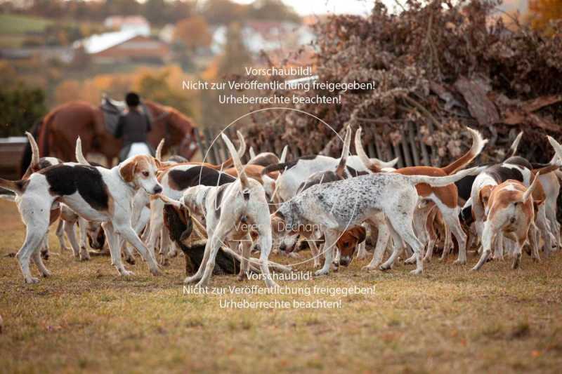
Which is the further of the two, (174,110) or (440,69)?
(174,110)

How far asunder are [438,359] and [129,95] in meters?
23.6

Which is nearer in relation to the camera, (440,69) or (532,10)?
(440,69)

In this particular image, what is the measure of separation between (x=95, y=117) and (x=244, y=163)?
679 centimetres

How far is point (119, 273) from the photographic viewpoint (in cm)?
1585

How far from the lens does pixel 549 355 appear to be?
861 centimetres

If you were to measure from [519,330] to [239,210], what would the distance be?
4217 millimetres

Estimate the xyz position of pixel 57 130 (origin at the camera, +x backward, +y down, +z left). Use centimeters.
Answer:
(-3344, -115, 458)

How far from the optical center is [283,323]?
10.6m

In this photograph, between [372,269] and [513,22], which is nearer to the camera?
[372,269]

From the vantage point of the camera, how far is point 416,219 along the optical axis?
1752cm

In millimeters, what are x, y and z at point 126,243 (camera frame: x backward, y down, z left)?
(-17859, 616, 1697)

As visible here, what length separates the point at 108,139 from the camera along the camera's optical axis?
110 feet

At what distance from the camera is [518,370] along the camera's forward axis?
812 centimetres

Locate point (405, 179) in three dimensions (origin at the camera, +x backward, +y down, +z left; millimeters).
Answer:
(-15125, -65, -1157)

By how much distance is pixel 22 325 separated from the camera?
1100 centimetres

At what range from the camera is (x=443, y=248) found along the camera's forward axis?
60.6 feet

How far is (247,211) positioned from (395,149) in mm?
10976

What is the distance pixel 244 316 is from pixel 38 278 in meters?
5.17

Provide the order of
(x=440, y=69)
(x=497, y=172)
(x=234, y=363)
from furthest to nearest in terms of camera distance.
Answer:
(x=440, y=69) → (x=497, y=172) → (x=234, y=363)

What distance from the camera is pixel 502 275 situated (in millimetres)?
14180

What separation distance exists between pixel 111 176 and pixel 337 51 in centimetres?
1109

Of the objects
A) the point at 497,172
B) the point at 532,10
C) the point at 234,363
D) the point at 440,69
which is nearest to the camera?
the point at 234,363
